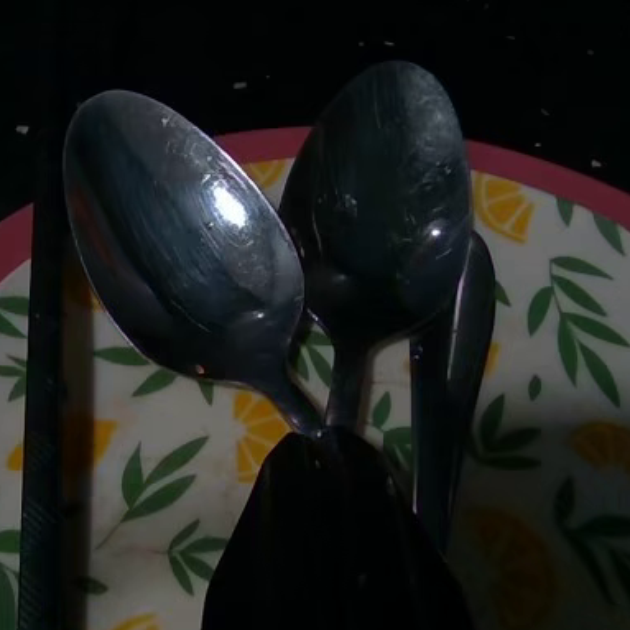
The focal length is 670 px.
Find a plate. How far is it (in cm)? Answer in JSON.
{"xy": [616, 550], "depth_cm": 12.4}
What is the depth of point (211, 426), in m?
0.129
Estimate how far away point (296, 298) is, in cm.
12.1
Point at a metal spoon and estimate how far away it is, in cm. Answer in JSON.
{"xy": [188, 254], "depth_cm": 11.9}
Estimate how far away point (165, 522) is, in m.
0.120
